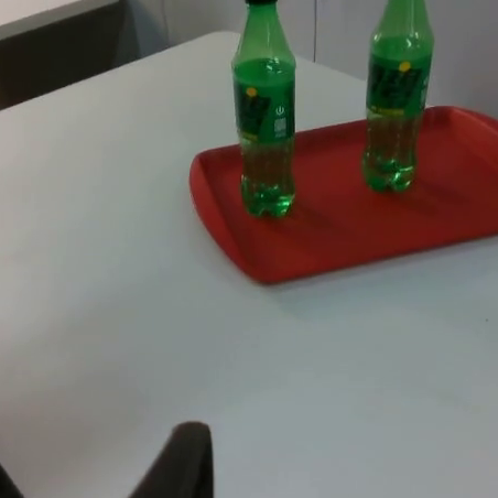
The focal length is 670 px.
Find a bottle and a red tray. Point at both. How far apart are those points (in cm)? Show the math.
Bottle: at (262, 63), depth ≈ 62.3 cm
Red tray: at (483, 182), depth ≈ 74.7 cm
Gap across the image ≈ 26.4 cm
Depth gap = 74.7 − 62.3 = 12.4 cm
Distance = √(gap across the image² + depth gap²) = √(26.4² + 12.4²) = 29.2 cm
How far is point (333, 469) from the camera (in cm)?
48.6
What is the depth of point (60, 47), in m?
1.629
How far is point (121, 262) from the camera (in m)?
0.685
